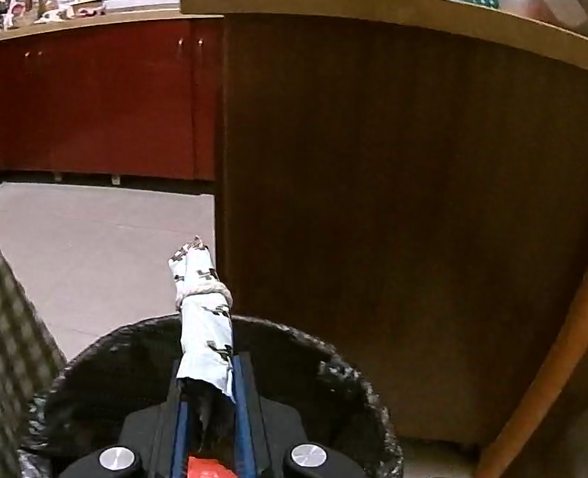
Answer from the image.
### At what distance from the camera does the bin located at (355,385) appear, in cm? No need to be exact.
28

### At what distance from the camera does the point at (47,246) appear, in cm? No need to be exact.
138

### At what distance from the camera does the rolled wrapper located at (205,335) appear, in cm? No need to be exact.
12

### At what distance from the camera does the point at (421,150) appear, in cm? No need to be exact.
51

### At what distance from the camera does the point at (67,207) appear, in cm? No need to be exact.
165

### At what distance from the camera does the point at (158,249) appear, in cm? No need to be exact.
142

